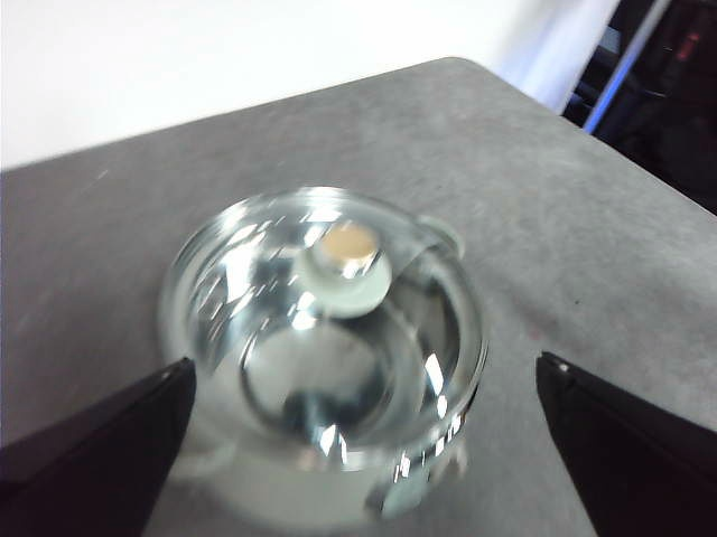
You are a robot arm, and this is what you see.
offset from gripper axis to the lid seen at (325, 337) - left by 4.2cm / down by 17.3cm
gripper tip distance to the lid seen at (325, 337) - 38.5cm
